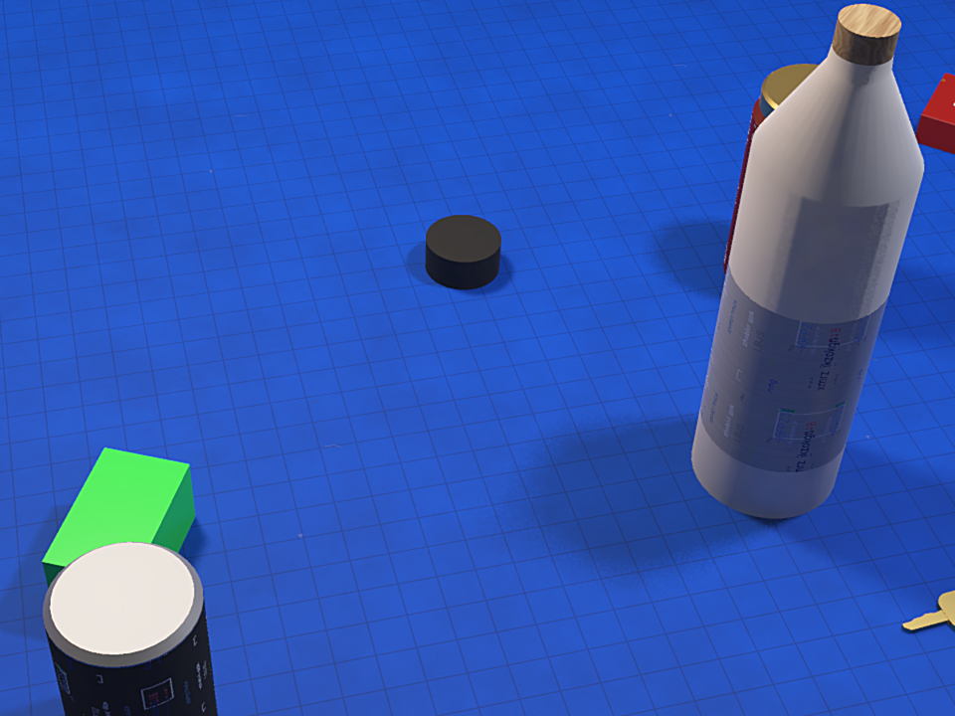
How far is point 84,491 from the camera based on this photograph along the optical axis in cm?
88.2

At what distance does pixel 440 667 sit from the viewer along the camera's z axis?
85.9 centimetres

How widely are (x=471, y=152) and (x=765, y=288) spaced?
41.2cm

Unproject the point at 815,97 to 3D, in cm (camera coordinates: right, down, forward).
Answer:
(16.6, -12.8, 78.7)

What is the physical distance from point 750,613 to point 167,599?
1.094ft

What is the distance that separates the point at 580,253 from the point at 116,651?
0.506 meters

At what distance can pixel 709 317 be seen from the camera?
1.078m

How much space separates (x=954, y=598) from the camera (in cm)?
90.5

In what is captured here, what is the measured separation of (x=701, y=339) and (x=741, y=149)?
0.224m

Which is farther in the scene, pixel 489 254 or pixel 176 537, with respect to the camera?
pixel 489 254

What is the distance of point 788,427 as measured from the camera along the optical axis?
35.26 inches

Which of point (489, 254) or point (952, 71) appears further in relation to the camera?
point (952, 71)

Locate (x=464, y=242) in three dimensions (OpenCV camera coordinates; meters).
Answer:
(-0.009, -0.079, 1.086)

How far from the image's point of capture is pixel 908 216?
81.8 cm

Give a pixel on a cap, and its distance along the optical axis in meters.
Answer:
[463, 252], 1.079 meters

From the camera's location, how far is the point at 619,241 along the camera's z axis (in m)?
1.134

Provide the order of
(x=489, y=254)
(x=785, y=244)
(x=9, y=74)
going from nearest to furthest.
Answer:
1. (x=785, y=244)
2. (x=489, y=254)
3. (x=9, y=74)

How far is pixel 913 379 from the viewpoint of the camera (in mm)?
1042

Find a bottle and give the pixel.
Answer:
(809, 276)
